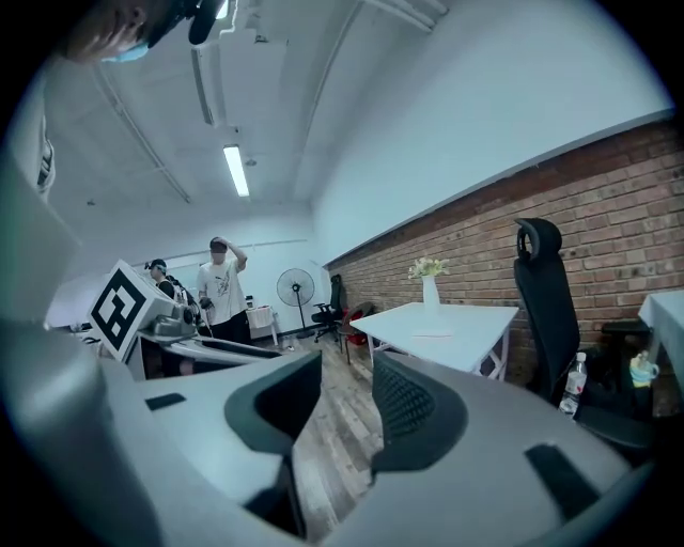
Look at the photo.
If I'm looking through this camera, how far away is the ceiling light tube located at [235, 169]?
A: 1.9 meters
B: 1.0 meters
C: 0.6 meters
A
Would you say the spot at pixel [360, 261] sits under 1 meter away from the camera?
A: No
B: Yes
A
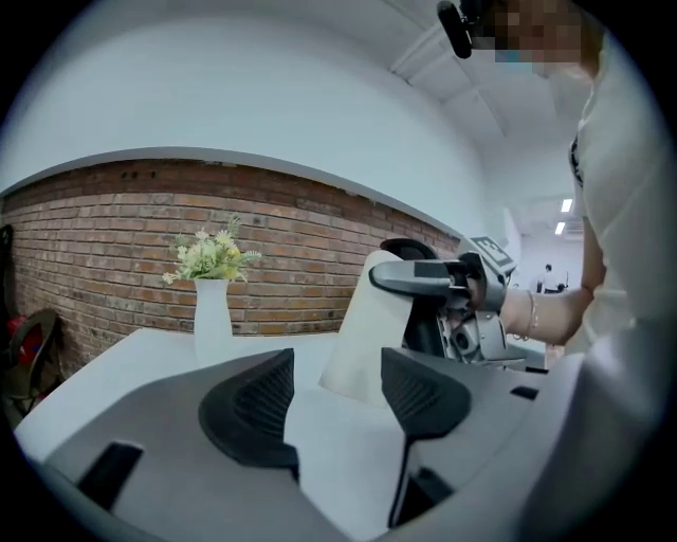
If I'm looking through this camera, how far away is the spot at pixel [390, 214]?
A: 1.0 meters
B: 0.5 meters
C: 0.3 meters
A
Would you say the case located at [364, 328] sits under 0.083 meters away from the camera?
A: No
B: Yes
A
